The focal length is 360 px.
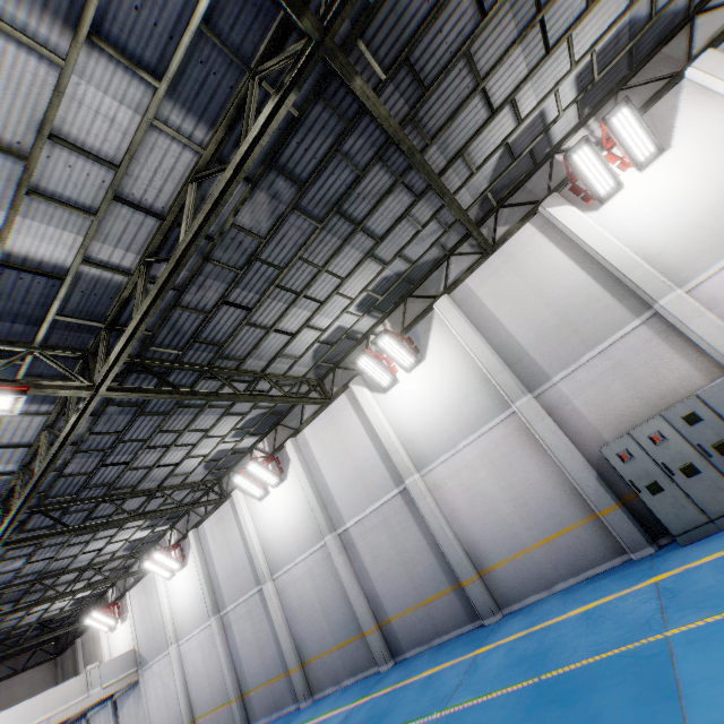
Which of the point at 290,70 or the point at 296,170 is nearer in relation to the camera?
the point at 290,70

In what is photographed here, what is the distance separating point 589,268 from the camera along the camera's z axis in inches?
364

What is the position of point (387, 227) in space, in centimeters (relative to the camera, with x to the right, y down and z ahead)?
(67, -353, 952)

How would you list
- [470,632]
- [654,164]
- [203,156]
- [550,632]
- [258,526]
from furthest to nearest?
[258,526], [470,632], [654,164], [550,632], [203,156]

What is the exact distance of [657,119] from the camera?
28.8 feet

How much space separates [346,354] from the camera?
13.5 meters

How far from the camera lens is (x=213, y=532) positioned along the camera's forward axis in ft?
55.5

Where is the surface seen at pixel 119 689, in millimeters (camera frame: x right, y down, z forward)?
(-13469, 18179, 20094)

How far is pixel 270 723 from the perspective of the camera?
42.0 ft

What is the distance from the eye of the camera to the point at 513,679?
609 centimetres

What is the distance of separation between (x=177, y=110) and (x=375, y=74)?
3419 millimetres

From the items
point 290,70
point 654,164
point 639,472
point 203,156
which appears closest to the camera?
point 290,70

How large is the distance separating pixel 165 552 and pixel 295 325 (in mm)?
15566

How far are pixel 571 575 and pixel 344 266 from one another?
9571 millimetres

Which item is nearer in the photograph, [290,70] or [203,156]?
[290,70]

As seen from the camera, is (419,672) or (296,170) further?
(419,672)

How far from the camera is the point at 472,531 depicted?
1014cm

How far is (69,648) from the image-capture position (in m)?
24.9

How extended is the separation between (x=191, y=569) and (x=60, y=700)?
8.11 meters

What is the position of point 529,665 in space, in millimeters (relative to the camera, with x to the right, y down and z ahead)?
(2875, 5198, 6195)

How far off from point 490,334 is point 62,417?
11.7m

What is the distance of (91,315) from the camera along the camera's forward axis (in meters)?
7.45

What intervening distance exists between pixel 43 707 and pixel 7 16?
25265 millimetres
